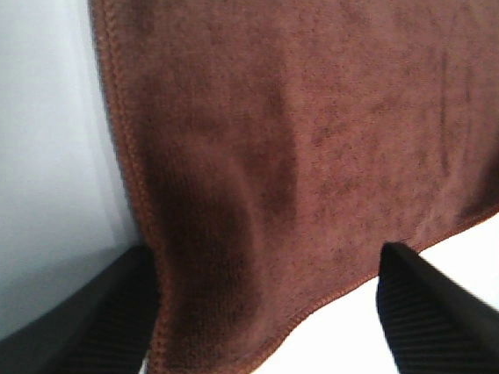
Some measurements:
In the image from the wrist camera, what shift lines the gripper up on the towel at x=319, y=120? right by 2.2cm, up by 2.8cm
Would the towel at x=319, y=120 remain out ahead of the end effector after it moves 3cm forward? yes
